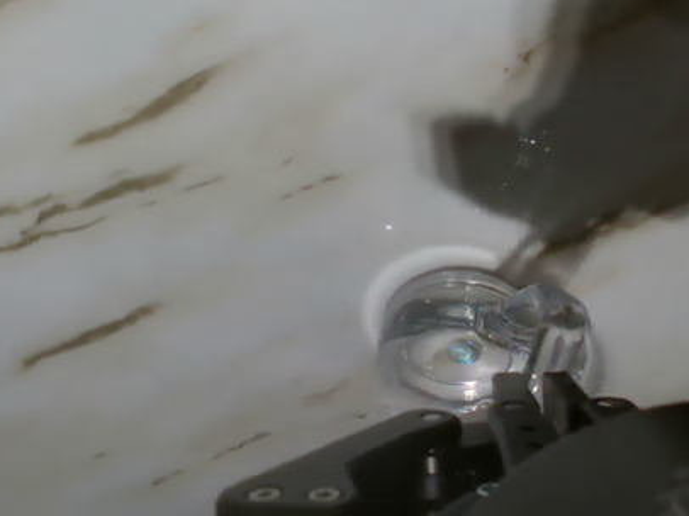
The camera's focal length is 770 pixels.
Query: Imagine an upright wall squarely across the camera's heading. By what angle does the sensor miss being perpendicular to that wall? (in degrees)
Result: Roughly 37 deg.
